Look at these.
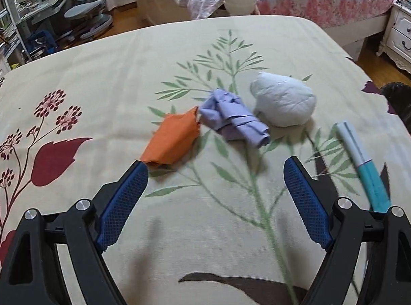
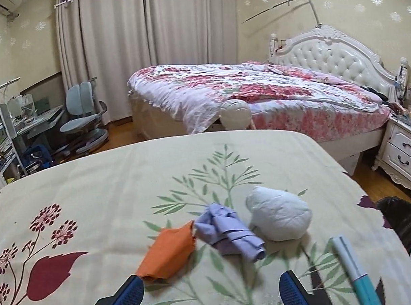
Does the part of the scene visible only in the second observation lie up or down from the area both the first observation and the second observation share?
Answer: up
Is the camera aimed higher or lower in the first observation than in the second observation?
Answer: lower
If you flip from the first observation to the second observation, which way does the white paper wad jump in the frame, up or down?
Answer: down
